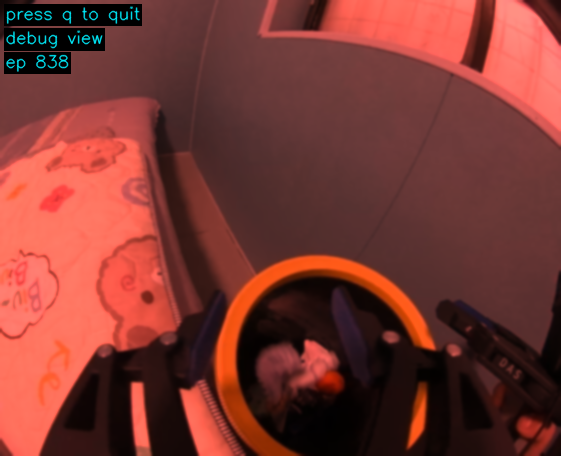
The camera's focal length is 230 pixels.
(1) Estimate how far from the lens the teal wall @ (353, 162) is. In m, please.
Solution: 0.431m, roughly.
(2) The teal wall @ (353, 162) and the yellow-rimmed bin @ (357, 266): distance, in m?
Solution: They're about 0.229m apart.
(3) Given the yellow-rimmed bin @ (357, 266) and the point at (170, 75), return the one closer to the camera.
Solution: The yellow-rimmed bin @ (357, 266), it seems.
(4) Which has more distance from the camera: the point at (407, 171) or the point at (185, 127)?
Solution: Farther: the point at (185, 127)
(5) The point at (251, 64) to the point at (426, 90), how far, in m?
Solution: Approximately 0.658m.
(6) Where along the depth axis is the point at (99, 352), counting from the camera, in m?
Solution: 0.056m.
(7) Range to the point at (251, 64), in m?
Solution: The point at (251, 64) sits about 0.678m away.
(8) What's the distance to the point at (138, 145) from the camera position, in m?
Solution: Its depth is about 0.498m.
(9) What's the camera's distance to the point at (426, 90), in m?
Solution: Its depth is about 0.262m.
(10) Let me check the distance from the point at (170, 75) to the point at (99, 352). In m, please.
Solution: Around 1.622m, point to point.
